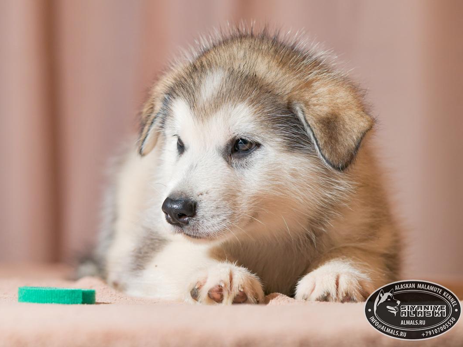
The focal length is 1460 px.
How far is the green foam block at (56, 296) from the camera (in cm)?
93.0
